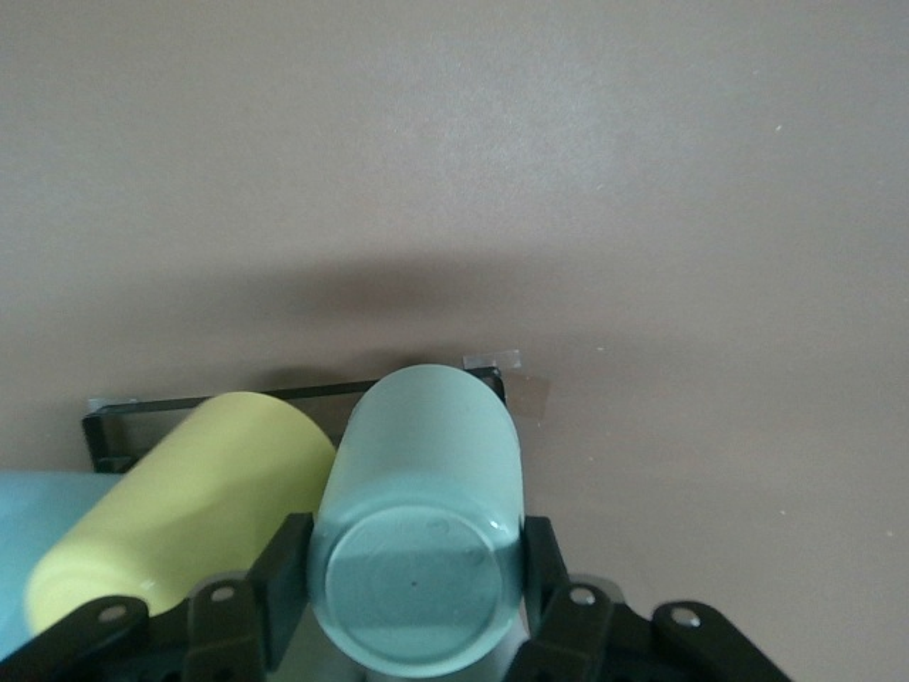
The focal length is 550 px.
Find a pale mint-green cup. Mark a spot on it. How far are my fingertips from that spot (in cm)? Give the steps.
Where the fingertips would meet: pixel (421, 543), depth ≈ 16.4 cm
Pale mint-green cup: pixel (425, 512), depth ≈ 13.6 cm
Forward = object depth - fingertip depth = 13.6 - 16.4 = -2.8 cm
Right of the fingertips ≈ 0.3 cm
Down from the fingertips ≈ -1.8 cm
Distance = √(forward² + right² + down²) = √((-2.8)² + 0.3² + (-1.8)²) = 3.3 cm
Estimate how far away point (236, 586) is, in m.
0.116
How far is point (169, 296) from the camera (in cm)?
28.4
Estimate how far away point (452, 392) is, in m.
0.190
